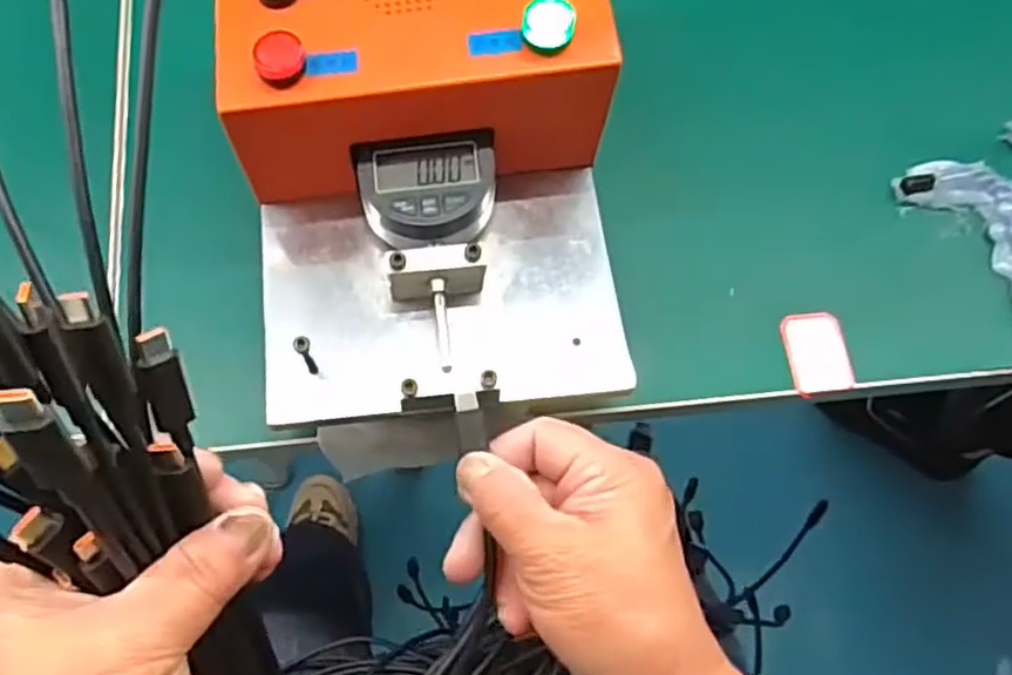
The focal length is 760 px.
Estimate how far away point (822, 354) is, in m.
0.324
